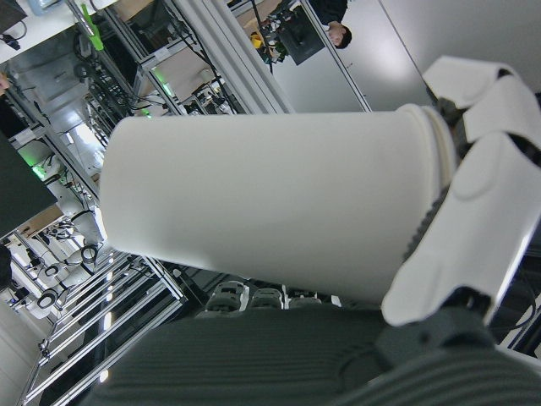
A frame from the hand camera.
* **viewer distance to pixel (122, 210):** 13.8 centimeters
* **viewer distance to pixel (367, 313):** 9.8 centimeters
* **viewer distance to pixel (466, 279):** 7.4 centimeters
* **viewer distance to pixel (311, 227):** 11.5 centimeters
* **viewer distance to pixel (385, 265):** 11.3 centimeters
